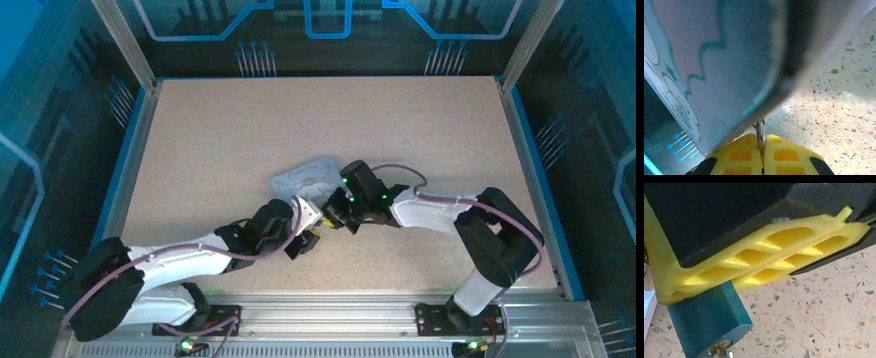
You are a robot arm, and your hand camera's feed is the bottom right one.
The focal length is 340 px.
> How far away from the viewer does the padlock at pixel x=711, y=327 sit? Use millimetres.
96 millimetres or so.
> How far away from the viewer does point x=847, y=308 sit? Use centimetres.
About 17.1 centimetres from the camera.
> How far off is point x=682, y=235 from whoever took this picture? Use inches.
About 2.9 inches.
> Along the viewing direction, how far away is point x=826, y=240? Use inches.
3.6 inches or so.
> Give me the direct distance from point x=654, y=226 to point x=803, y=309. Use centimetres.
They're about 10.3 centimetres apart.
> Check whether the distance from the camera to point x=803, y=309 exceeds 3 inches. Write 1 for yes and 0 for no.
1
